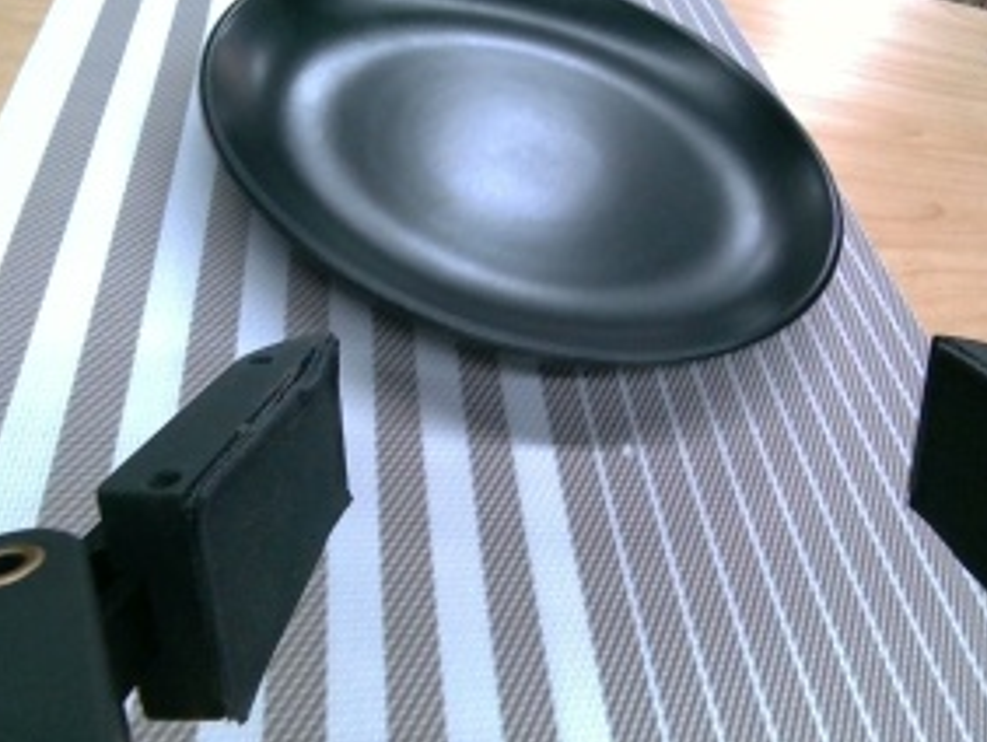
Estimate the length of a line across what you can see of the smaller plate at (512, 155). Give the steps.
Real span ≈ 19.9 cm
Opposite edges: (212, 34), (830, 281)
Apparent span = √((830 - 212)² + (281 - 34)²) = 666 px
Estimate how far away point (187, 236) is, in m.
0.21
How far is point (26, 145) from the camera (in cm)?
21.5
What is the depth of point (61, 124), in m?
0.22
